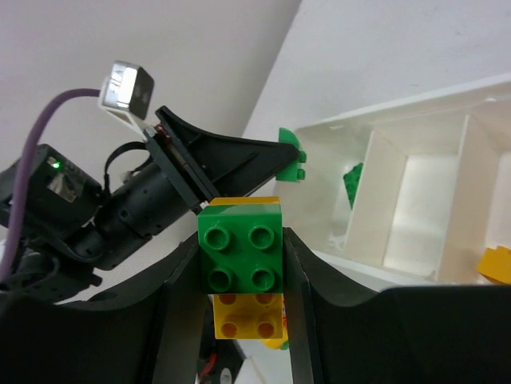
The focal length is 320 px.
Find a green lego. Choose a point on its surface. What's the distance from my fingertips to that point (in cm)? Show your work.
Where the fingertips would meet: pixel (245, 235), depth ≈ 14.9 cm
Green lego: pixel (240, 236), depth ≈ 11.8 cm
Forward = object depth - fingertip depth = 11.8 - 14.9 = -3.1 cm
Right of the fingertips ≈ -0.1 cm
Down from the fingertips ≈ -0.4 cm
Total distance = √(forward² + right² + down²) = √((-3.1)² + (-0.1)² + (-0.4)²) = 3.1 cm
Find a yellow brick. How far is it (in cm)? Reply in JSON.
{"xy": [243, 316], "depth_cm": 13.3}
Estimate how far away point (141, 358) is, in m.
0.063
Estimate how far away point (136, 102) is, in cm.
26.4
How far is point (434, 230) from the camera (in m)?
0.286
